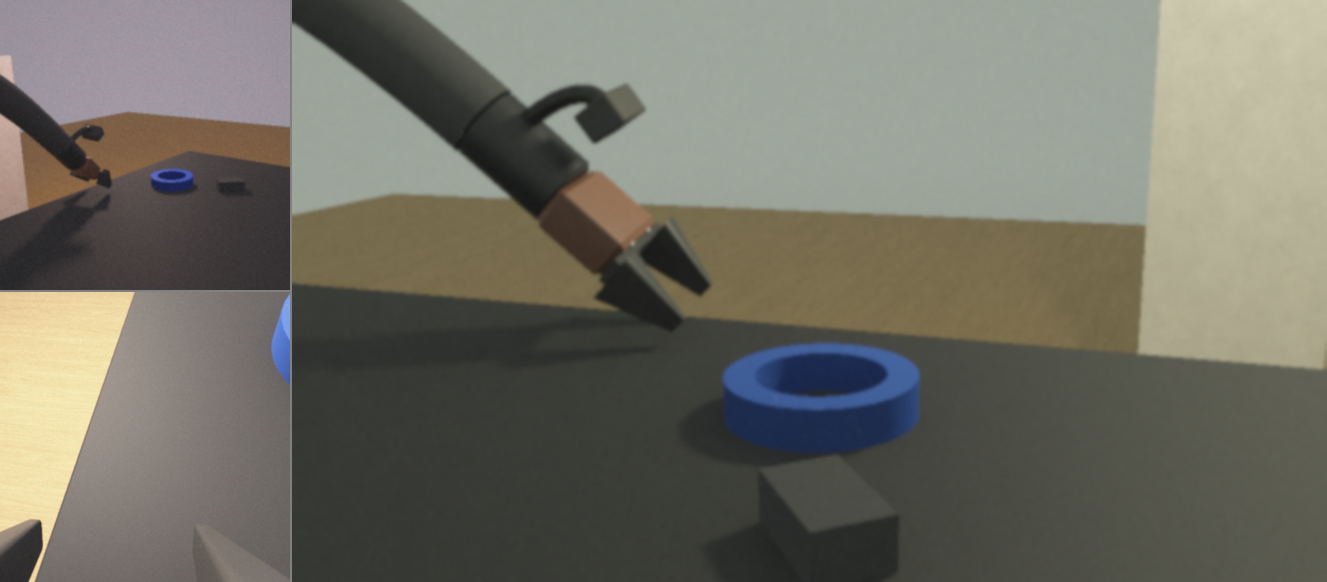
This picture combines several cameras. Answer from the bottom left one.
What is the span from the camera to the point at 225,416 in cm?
18.2

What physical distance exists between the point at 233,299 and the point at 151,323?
0.223 feet

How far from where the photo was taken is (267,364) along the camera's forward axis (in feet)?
0.661

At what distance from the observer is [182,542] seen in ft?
0.473

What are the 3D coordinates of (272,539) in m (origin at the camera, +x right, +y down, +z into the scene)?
(0.059, 0.047, 0.141)

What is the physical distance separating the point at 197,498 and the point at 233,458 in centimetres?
3.1

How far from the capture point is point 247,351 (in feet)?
0.687

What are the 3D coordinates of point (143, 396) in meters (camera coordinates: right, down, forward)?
(-0.001, -0.025, 0.196)

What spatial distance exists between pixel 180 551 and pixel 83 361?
3.999 feet

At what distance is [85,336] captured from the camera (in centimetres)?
136.2

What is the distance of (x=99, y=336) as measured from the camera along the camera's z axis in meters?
1.354

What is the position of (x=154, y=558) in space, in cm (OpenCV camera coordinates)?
(0.4, 5.6, 14.1)

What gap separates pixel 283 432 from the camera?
0.565 ft

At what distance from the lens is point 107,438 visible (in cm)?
18.1

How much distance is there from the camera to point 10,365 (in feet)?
4.263

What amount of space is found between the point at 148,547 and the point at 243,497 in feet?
0.173
